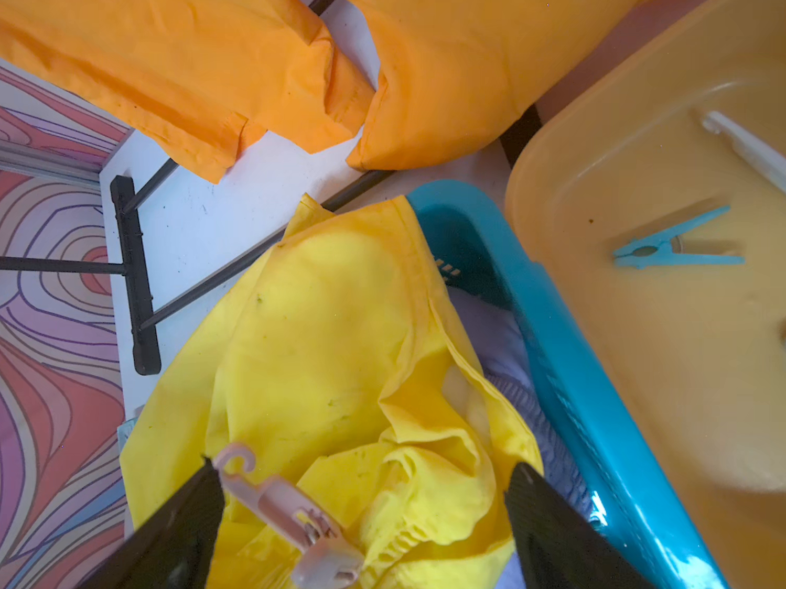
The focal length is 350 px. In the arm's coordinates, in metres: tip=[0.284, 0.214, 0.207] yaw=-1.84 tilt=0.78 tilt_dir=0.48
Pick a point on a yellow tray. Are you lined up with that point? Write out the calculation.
Yellow tray: at (774, 463)
Going straight down, the gripper lands at: (448, 427)
Gap right in the image ≈ 0.124 m
Gap up in the image ≈ -0.028 m
Image right, in the arm's axes = (cos(yaw), sin(yaw)) = (cos(-1.84), sin(-1.84)) = (-0.266, -0.964)
Image up, in the arm's axes = (-sin(yaw), cos(yaw)) = (0.964, -0.266)
Move = gap right * image right + gap up * image up = 0.124 * (-0.266, -0.964) + (-0.028) * (0.964, -0.266) = (-0.060, -0.112) m
Goal = tip + move = (0.284, 0.214) + (-0.060, -0.112) = (0.224, 0.102) m
Length of the move = sqrt((-0.060)^2 + (-0.112)^2) = 0.127 m
Lined up (within 0.02 m)? 0.127 >= 0.02, so no
